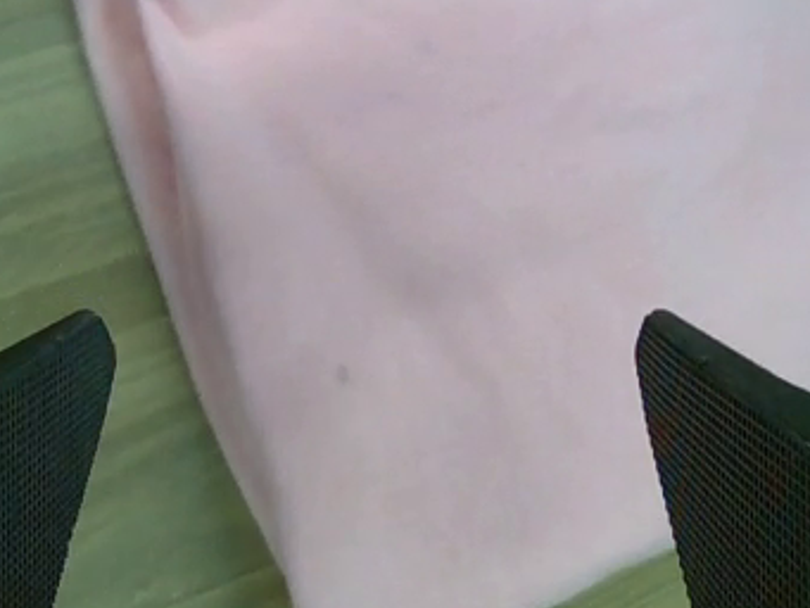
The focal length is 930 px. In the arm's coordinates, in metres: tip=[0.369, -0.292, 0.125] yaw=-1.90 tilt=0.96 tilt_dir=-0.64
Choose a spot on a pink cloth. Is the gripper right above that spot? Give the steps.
Pink cloth: at (492, 65)
Spot straight below the gripper: (253, 304)
Offset right in the picture: about 0.063 m
Offset up in the picture: about 0.060 m
Picture right, in the arm's axes = (cos(yaw), sin(yaw)) = (cos(-1.90), sin(-1.90)) = (-0.323, -0.946)
Picture up, in the arm's axes = (-sin(yaw), cos(yaw)) = (0.946, -0.323)
Move = offset right * picture right + offset up * picture up = 0.063 * (-0.323, -0.946) + 0.060 * (0.946, -0.323) = (0.036, -0.079) m
Goal = tip + move = (0.369, -0.292) + (0.036, -0.079) = (0.405, -0.371) m
Distance to move = sqrt(0.036^2 + (-0.079)^2) = 0.087 m
Lined up (within 0.02 m)? 0.087 >= 0.02, so no
